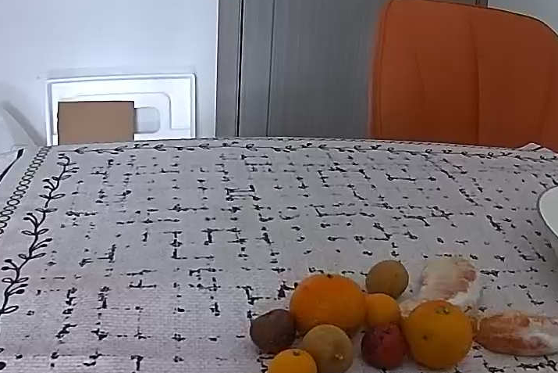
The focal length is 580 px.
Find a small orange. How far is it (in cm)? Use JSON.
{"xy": [437, 331], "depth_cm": 29.4}
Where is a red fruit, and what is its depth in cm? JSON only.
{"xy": [385, 348], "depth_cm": 30.1}
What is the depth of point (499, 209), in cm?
48.2
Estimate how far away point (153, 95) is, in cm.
173.9
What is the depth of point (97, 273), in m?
0.372
